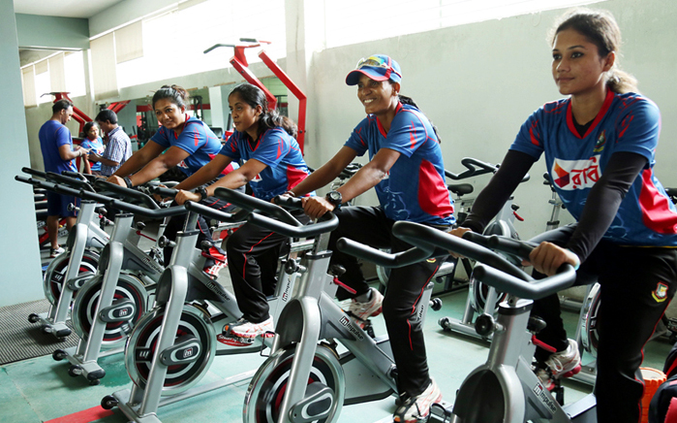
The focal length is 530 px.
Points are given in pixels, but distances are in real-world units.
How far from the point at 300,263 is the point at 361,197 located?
3.37 metres

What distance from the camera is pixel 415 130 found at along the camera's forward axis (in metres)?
2.19

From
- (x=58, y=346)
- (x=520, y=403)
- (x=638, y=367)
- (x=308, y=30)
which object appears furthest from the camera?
(x=308, y=30)

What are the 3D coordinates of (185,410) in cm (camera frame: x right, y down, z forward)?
(-77, 100, 264)

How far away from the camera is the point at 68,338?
11.9ft

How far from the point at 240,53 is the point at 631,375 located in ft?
15.8

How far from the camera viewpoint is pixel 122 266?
3.11 m

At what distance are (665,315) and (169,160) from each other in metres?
3.34

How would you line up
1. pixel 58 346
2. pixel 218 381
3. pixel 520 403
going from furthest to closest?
1. pixel 58 346
2. pixel 218 381
3. pixel 520 403

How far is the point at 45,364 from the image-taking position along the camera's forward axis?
3246mm

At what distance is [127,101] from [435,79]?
7350 millimetres

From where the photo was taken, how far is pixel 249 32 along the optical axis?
7.16m

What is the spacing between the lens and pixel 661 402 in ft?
4.97

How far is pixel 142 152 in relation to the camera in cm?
369

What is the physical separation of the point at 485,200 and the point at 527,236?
105 inches

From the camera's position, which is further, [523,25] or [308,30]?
[308,30]

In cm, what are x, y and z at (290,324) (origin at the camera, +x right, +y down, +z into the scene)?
(-18, 42, 196)

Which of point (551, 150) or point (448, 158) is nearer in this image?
point (551, 150)

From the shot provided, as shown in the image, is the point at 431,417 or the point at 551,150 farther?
the point at 431,417

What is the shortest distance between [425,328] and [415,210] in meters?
1.63

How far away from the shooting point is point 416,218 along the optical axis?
2283 millimetres

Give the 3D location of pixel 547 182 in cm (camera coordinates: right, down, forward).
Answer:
(144, -20, 362)

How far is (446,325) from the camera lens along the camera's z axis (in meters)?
3.57
